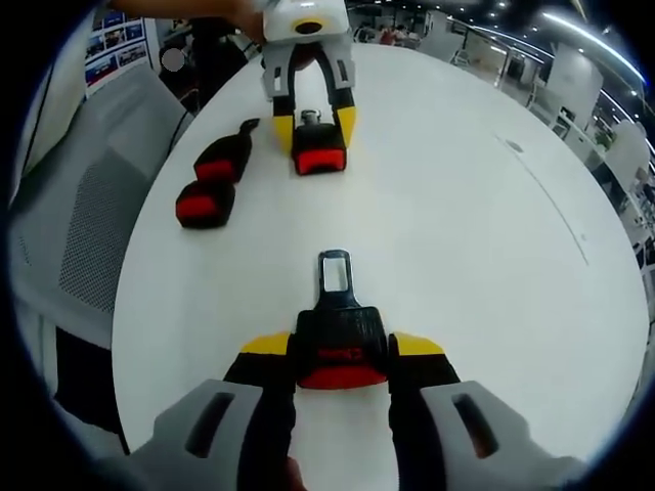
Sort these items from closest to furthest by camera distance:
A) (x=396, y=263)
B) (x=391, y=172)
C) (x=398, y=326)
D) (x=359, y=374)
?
(x=359, y=374) < (x=398, y=326) < (x=396, y=263) < (x=391, y=172)

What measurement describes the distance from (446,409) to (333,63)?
0.265m

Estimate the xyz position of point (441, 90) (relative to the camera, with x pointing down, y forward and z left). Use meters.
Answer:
(-0.443, 0.451, -0.307)

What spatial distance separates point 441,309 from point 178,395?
20.7 cm

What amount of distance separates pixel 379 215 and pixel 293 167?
11.0cm

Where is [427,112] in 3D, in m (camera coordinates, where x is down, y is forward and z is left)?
(-0.264, 0.345, -0.184)

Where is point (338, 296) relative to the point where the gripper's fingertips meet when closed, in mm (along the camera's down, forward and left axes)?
(-30, 8, 2)

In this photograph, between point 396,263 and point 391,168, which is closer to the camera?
point 396,263

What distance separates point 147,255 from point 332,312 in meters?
0.196

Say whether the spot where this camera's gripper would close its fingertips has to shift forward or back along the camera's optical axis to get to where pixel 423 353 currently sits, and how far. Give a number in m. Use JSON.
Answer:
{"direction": "back", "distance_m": 0.043}

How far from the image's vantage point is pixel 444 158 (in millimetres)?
250

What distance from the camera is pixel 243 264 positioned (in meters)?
0.160

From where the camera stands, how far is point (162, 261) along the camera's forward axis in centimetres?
15.8

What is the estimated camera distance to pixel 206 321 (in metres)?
0.132

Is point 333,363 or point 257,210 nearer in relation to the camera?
point 333,363

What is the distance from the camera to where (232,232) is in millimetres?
177

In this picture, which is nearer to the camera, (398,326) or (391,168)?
(398,326)

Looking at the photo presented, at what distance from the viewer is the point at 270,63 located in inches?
6.01

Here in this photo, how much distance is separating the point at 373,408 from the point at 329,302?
76 millimetres

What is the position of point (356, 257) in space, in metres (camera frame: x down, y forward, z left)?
(0.009, 0.165, -0.017)

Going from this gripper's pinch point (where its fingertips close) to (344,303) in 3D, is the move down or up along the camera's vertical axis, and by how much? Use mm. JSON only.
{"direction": "up", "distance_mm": 26}

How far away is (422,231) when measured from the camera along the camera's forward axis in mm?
180

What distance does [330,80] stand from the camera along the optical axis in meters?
0.180

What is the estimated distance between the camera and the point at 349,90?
0.187 meters

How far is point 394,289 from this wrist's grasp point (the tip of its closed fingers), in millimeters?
55

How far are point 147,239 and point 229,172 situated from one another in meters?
0.121

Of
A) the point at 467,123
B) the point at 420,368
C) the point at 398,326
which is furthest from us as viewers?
the point at 467,123
